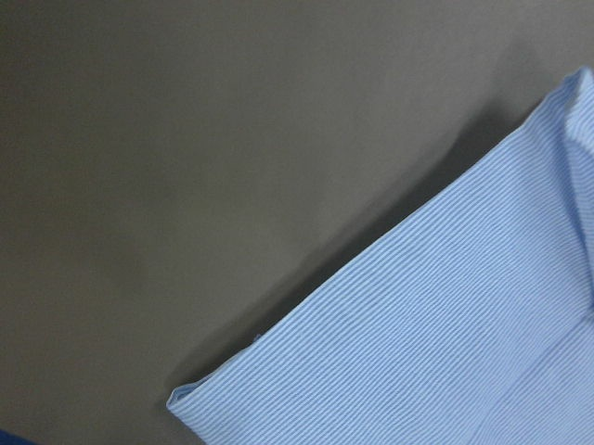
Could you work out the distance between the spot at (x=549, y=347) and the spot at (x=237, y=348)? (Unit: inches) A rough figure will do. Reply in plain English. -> Estimated: 7 in.
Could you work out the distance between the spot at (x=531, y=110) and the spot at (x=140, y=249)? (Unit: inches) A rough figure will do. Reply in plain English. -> Estimated: 9 in.
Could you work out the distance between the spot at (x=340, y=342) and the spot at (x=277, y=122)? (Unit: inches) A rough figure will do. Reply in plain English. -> Estimated: 5 in.
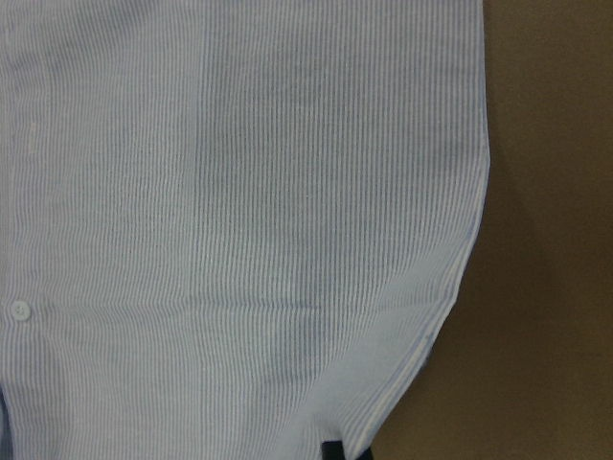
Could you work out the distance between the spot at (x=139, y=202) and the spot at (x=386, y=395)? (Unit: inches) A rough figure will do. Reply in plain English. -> Estimated: 7 in.
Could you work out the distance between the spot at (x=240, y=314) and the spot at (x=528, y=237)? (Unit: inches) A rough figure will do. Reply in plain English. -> Estimated: 6 in.
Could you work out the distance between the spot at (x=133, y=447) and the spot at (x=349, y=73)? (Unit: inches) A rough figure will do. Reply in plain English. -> Estimated: 9 in.
